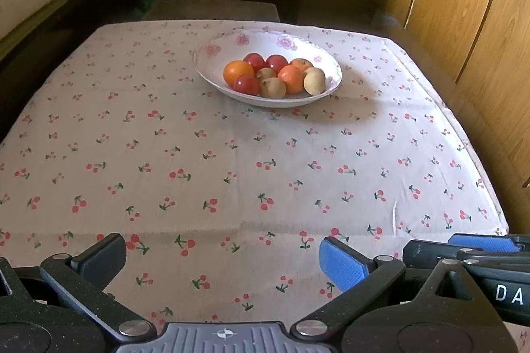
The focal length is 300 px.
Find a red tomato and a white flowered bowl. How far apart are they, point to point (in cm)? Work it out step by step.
Red tomato: pixel (246, 84), depth ≈ 31.3 cm
White flowered bowl: pixel (213, 55), depth ≈ 38.4 cm
Gap across the image ≈ 7.3 cm
Depth gap = 38.4 - 31.3 = 7.1 cm
Distance = √(gap across the image² + depth gap²) = √(7.3² + 7.1²) = 10.2 cm
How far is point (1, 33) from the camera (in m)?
0.279
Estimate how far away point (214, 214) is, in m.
0.245
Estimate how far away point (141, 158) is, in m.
0.280
